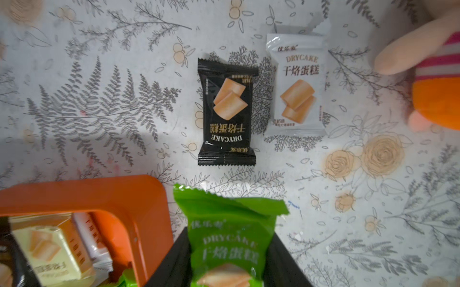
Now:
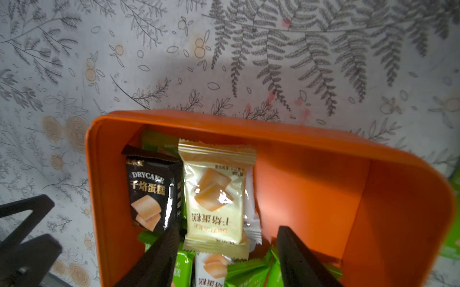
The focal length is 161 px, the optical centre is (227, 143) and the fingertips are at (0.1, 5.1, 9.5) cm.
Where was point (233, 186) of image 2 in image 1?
[56, 238]
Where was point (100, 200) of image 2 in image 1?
out of view
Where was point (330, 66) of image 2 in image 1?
[119, 135]
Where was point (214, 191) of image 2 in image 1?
[44, 245]
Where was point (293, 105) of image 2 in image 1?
[107, 164]
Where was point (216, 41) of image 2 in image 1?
[40, 130]
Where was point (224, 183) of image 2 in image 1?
[48, 237]
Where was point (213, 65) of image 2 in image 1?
[43, 146]
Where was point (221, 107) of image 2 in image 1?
[59, 174]
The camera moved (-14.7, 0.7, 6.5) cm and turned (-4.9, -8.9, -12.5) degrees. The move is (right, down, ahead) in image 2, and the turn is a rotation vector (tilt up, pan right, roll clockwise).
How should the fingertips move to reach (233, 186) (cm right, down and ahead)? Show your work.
Match in image 1: (56, 238)
Lens distortion: small
Corrected for the turn = (56, 238) rotated by (4.9, 8.9, 12.5) degrees = (95, 179)
Parallax in x = 95 - 233 = -138 px
Pixels from centre = 95 - 227 = -132 px
Depth = (focal length * move right - pixels from centre * move ahead) / parallax = (161 * (-14.7) - (-132) * 6.5) / (-138) = (-2366.7 - (-858)) / (-138) = -1508.7 / (-138) = 10.9 cm
Right of the camera ~ 0.4 cm
Down from the camera ~ 2.7 cm
Offset = (right, down, depth) - fingertips = (0.4, 2.7, 10.9) - (0.1, 5.1, 9.5) = (0.3, -2.4, 1.4) cm
Would closing now pinch that exact spot? no
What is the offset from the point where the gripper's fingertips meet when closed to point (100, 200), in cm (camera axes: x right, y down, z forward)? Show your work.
Match in image 1: out of view, so can't triangulate
Depth ~ 11.5 cm
Right of the camera ~ -9.1 cm
Down from the camera ~ 3.8 cm
Offset = (right, down, depth) - fingertips = (-9.1, 3.8, 11.5) - (0.1, 5.1, 9.5) = (-9.2, -1.3, 2.0) cm
Would closing now pinch that exact spot? no
